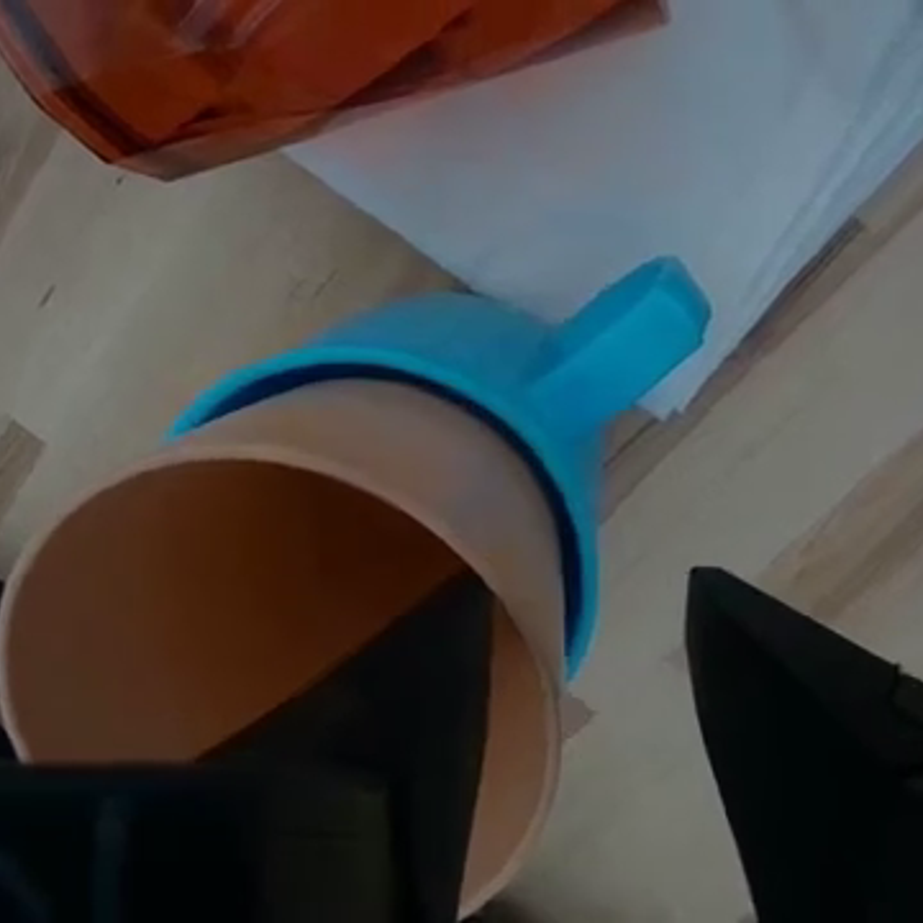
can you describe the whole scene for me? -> a close view looks down at a light wooden surface where an orange-tan cup sits in or against a bright blue one with a handle. two black gripper jaws come in from the bottom, one of them reaching into the orange-tan cup. at the top there's a shiny reddish-orange package lying by some white sheets.
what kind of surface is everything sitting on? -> a light wooden surface
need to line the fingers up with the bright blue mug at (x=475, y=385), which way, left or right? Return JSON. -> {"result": "left"}
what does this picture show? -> a dark gripper has one jaw inside an orange-tan cup, which sits in or right against a bright blue cup with a handle, on a wooden surface.
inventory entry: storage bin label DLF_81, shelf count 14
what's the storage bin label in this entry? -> the storage bin label is DLF_81.
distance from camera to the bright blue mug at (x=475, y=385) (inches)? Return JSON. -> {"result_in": 5.5}
